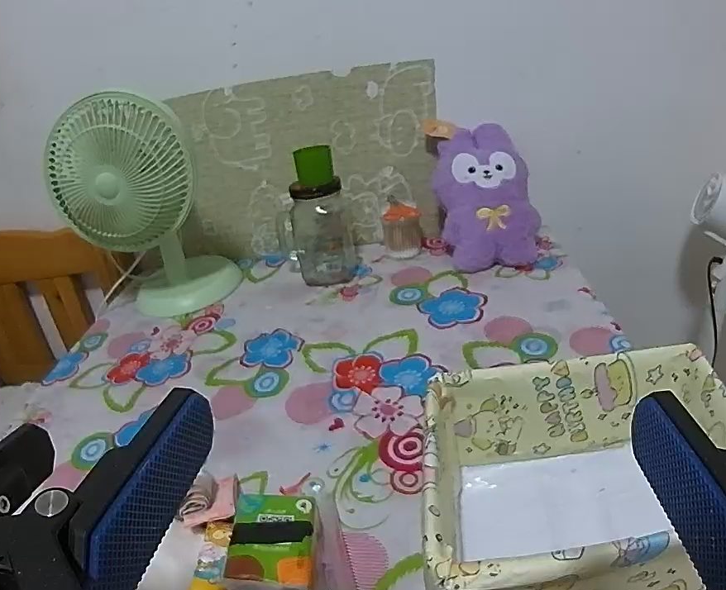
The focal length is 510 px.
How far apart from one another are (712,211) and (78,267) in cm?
105.9

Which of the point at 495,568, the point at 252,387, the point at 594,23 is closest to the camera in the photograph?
the point at 495,568

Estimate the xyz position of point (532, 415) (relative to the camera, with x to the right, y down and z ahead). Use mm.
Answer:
(116, 85, 333)

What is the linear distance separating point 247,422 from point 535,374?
277 millimetres

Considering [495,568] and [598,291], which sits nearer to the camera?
[495,568]

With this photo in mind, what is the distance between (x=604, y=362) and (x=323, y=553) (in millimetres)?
234

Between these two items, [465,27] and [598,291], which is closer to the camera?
[465,27]

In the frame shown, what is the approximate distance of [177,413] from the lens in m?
0.102

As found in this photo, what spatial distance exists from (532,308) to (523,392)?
266 millimetres

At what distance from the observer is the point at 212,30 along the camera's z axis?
0.678 meters

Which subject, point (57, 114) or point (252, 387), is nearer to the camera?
point (252, 387)

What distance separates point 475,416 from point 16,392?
78.0 cm

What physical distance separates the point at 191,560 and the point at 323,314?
37.8 cm

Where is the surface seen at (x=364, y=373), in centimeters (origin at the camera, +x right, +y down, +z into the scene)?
(0.1, 8.0, 51.5)

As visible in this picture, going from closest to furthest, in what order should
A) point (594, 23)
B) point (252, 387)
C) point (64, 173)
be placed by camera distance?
point (252, 387)
point (64, 173)
point (594, 23)

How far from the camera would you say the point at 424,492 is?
248mm

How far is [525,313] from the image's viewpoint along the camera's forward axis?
56.3 centimetres

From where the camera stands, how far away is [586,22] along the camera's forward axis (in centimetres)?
64.3

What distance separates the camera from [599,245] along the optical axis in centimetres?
81.0

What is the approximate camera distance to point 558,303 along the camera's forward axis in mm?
572

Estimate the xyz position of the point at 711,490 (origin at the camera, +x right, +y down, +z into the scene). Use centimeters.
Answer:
(5.8, 3.6, 6.8)

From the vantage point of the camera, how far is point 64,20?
2.174 feet

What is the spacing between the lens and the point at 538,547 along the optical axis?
0.292 meters
